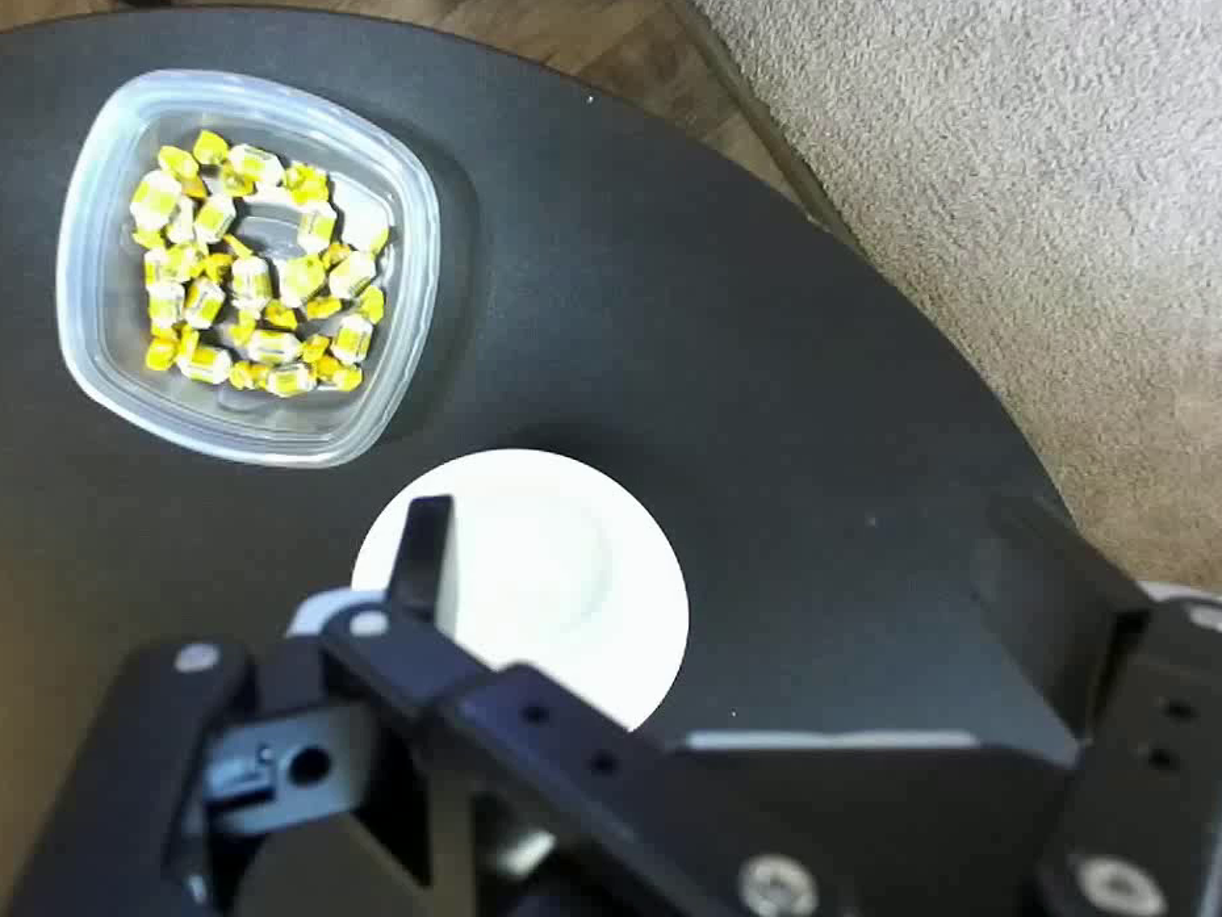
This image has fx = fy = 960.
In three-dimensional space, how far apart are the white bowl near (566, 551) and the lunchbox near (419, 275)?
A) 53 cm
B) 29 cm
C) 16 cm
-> C)
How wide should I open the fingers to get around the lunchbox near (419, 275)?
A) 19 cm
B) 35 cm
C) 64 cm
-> A)
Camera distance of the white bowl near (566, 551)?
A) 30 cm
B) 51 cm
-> B)
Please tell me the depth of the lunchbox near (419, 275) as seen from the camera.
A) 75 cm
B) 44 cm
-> B)
